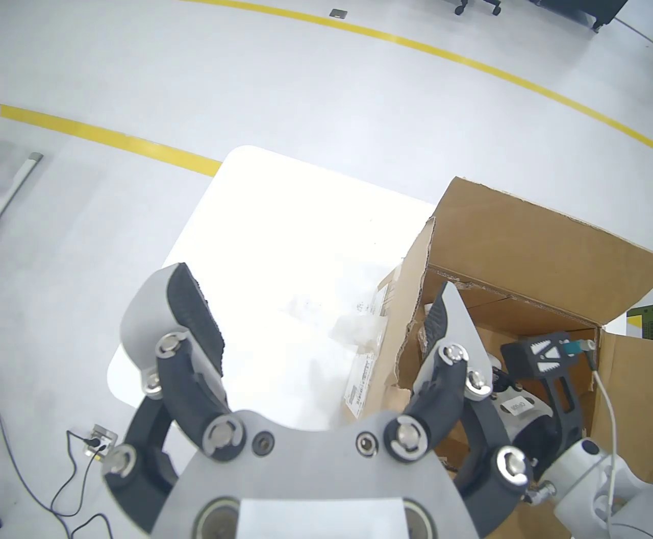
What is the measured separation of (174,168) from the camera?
4.132 ft

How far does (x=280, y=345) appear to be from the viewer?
17.84 inches

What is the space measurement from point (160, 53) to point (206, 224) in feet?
6.16

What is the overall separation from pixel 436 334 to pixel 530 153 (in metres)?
1.91

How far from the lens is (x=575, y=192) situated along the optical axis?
1.32 meters

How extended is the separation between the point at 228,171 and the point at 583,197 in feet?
6.33

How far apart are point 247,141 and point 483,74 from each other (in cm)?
166.1

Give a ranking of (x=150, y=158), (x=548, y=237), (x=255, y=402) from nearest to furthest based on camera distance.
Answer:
(x=548, y=237), (x=255, y=402), (x=150, y=158)

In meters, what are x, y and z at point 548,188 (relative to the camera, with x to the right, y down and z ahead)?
(1.315, -0.479, 1.314)

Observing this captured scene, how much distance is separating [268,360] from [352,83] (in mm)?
1702

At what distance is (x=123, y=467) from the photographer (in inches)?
2.50

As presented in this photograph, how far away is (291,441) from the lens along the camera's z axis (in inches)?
2.36

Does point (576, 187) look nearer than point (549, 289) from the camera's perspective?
No

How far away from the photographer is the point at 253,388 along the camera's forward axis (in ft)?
1.41

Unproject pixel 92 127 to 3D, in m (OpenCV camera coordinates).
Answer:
(-1.335, -0.854, 1.328)

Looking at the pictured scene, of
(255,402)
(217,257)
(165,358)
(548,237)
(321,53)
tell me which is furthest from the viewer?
(321,53)

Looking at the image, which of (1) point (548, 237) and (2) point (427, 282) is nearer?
(1) point (548, 237)

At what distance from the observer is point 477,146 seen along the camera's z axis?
137.1cm

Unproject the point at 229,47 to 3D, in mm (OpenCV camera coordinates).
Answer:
(-600, -1497, 1536)

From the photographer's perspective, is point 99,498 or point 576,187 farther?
point 576,187

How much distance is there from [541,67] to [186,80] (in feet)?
8.32

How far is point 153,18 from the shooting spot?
5.343ft

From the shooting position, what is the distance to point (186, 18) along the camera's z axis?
1.63 metres
